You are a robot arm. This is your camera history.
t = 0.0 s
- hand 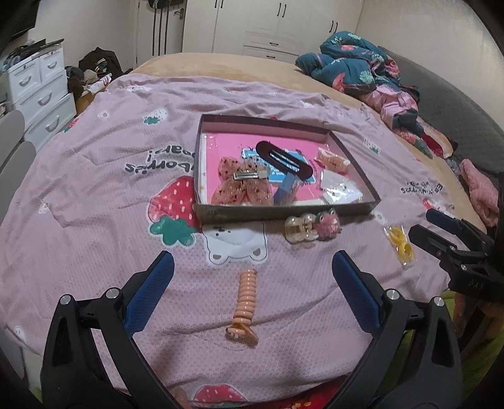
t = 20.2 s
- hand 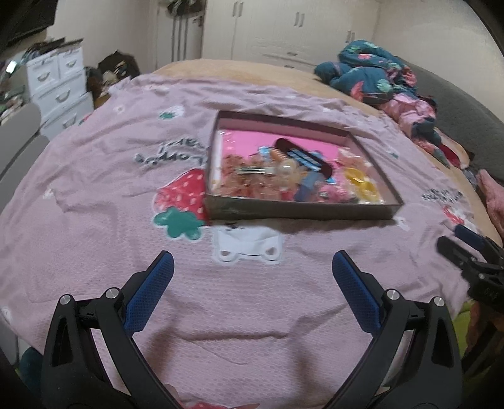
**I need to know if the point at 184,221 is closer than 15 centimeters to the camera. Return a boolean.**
false

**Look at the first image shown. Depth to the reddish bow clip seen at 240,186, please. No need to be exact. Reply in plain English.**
The distance from the camera to the reddish bow clip seen at 240,186 is 27 centimeters.

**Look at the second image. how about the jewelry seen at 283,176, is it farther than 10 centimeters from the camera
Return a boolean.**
true

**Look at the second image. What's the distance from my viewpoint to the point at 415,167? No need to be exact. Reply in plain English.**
The camera is separated from the point at 415,167 by 41 centimeters.

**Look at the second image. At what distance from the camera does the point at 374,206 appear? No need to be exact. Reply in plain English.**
Along the camera's viewing axis, the point at 374,206 is 23 centimeters out.

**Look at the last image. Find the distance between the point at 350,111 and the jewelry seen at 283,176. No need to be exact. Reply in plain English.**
The estimated distance from the jewelry seen at 283,176 to the point at 350,111 is 61 centimeters.

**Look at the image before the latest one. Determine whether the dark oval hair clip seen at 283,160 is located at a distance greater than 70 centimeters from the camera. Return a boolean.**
false

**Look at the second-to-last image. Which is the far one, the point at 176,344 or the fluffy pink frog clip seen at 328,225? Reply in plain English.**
Looking at the point at 176,344 and the fluffy pink frog clip seen at 328,225, the one further back is the fluffy pink frog clip seen at 328,225.

